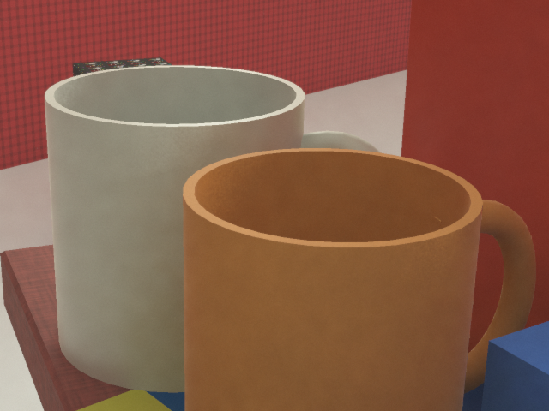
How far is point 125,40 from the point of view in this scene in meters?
2.97

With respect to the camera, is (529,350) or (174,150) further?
(174,150)

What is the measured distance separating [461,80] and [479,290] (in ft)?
0.24

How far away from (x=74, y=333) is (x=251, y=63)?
3.11 meters

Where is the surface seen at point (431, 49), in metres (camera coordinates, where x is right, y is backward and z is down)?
(0.054, -0.338, -0.054)

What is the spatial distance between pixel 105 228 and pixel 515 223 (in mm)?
130

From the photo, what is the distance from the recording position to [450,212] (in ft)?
0.90

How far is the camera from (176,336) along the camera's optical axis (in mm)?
329

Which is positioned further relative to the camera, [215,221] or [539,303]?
[539,303]

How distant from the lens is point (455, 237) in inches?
9.24

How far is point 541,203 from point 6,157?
2582 millimetres

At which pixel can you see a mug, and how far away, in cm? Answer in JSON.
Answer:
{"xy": [340, 295], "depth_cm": 22.7}

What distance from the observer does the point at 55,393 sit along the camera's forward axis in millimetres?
344

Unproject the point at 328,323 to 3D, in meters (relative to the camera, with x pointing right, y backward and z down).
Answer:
(0.013, -0.229, 0.027)

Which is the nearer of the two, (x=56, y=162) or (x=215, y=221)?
(x=215, y=221)

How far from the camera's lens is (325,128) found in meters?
3.23

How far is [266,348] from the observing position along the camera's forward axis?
9.28 inches

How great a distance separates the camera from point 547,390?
0.26 meters
